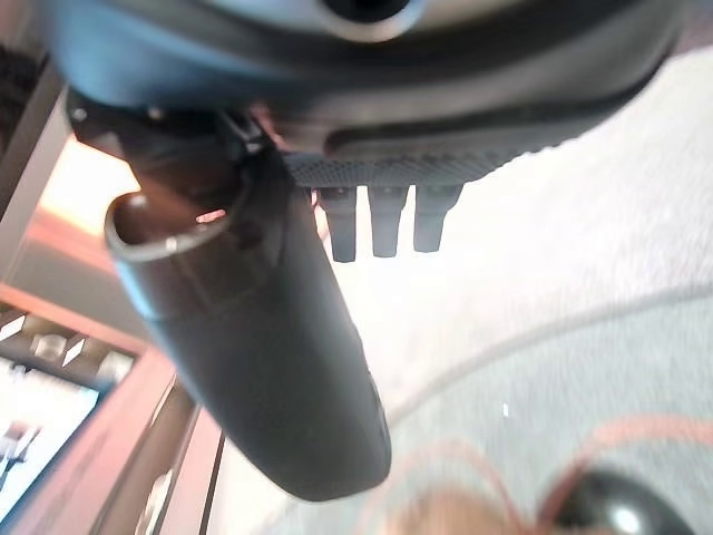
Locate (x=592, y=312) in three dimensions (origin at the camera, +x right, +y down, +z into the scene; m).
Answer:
(0.398, 0.058, 0.570)

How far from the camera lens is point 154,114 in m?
0.05

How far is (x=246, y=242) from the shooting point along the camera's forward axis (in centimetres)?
5.6

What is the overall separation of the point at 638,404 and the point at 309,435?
1.809ft

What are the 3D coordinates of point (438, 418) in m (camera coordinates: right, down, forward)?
(0.187, 0.321, 0.772)

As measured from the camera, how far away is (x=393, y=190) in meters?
0.09

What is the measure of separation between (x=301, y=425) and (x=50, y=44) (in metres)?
0.08

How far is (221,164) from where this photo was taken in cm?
5.6

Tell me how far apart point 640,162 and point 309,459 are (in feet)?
2.67

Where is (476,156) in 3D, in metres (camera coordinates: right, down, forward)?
(0.023, -0.023, 0.064)

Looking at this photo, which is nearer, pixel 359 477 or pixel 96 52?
pixel 96 52

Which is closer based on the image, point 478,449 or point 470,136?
point 470,136

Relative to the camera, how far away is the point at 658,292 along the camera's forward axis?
0.49 meters

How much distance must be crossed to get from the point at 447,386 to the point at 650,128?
66.3cm

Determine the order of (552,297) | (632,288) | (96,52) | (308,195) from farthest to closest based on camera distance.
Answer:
1. (552,297)
2. (632,288)
3. (308,195)
4. (96,52)

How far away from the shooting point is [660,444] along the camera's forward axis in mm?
406

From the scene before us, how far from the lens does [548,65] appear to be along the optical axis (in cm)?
4.6

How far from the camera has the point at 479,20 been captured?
1.71 inches

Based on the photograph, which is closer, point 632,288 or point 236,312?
point 236,312

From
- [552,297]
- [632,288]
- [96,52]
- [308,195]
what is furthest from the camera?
[552,297]

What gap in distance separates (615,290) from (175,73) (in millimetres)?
678

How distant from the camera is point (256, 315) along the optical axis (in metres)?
0.06

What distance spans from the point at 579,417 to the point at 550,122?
0.60 metres
